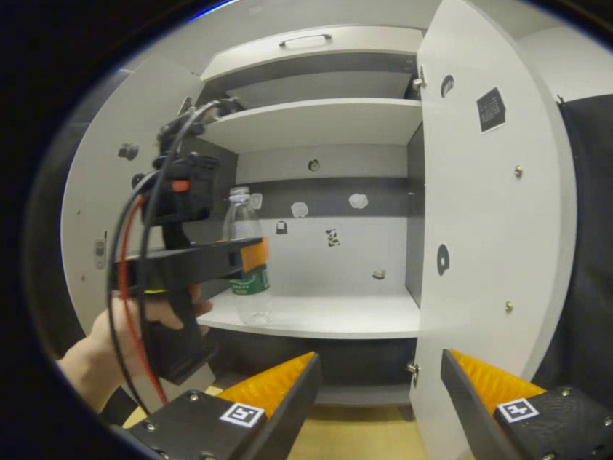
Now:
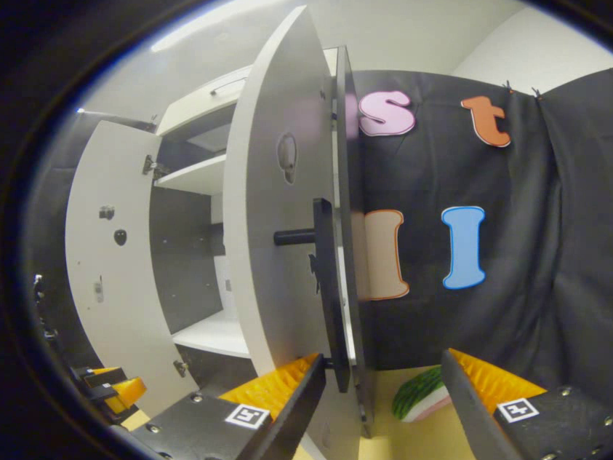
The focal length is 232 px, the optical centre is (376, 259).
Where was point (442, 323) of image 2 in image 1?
hidden
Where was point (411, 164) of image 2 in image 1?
hidden
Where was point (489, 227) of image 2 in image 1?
hidden
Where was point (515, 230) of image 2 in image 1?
hidden
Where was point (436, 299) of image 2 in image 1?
hidden
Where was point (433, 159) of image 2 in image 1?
hidden
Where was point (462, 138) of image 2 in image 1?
hidden
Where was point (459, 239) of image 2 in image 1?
hidden
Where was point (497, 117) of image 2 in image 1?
hidden
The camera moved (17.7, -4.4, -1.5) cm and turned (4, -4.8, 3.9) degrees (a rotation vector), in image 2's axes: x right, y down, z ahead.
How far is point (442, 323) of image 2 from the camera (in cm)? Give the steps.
In image 1: hidden, so can't triangulate
Estimated depth ~ 73.8 cm
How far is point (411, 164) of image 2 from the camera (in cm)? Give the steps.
In image 1: hidden, so can't triangulate
Estimated depth ~ 65.8 cm
